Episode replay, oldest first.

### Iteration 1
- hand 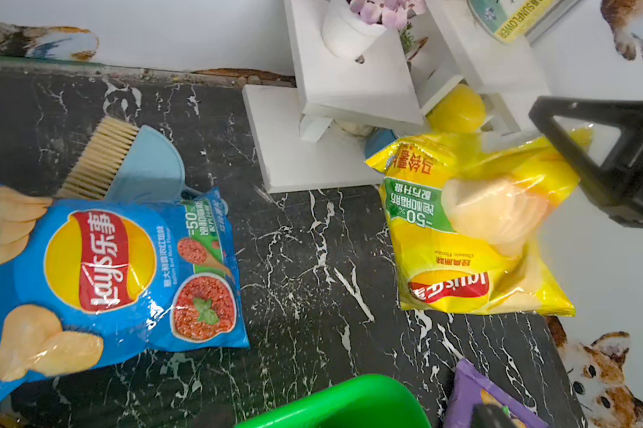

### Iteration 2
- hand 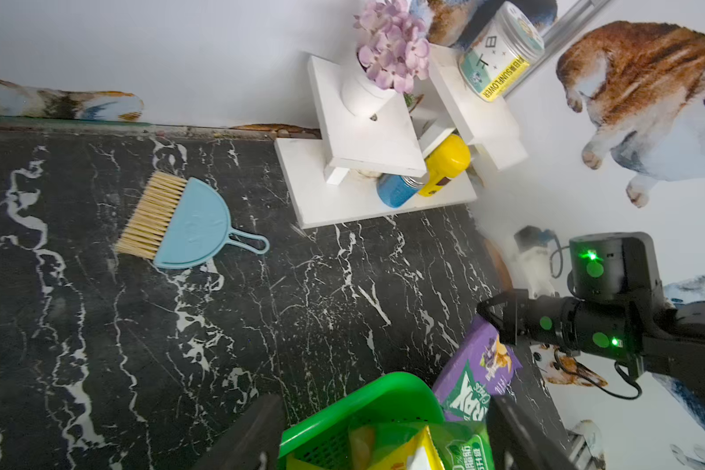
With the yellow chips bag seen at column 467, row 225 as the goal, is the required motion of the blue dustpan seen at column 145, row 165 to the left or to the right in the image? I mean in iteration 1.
Right
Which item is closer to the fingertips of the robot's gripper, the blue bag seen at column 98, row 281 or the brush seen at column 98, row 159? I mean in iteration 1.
The blue bag
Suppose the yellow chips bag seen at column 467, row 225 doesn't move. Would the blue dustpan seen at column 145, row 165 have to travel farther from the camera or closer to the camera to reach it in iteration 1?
Closer
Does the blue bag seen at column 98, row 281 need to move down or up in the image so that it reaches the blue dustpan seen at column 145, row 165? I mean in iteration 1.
Up
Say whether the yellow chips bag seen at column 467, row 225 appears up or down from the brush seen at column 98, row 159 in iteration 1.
Down
